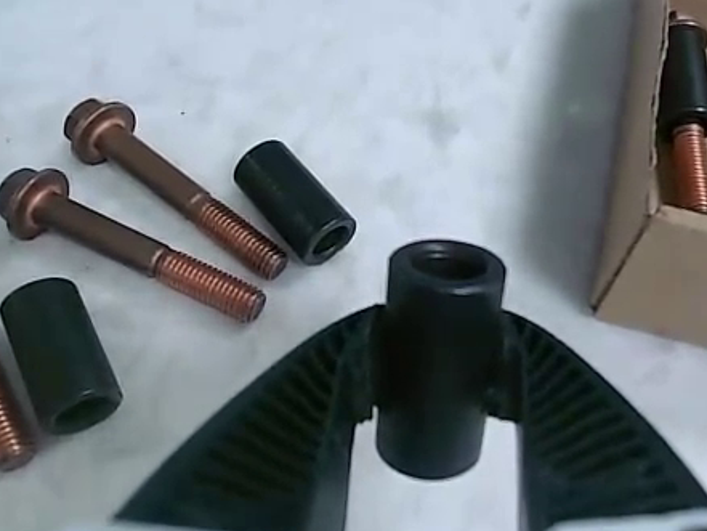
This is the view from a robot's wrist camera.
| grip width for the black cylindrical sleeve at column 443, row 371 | 0.02 m |
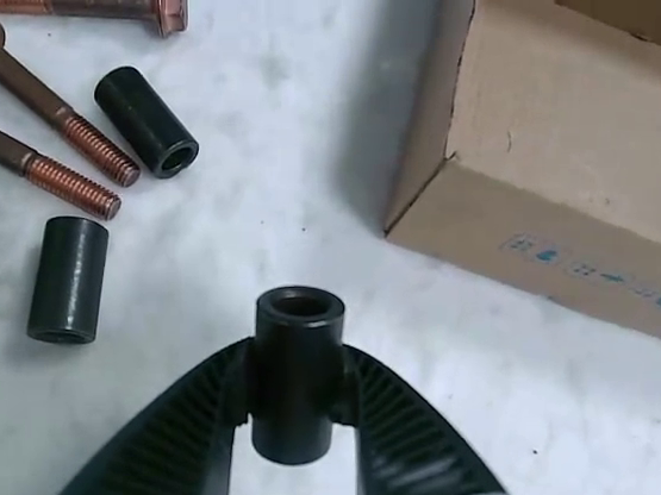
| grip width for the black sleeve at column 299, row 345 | 0.02 m |
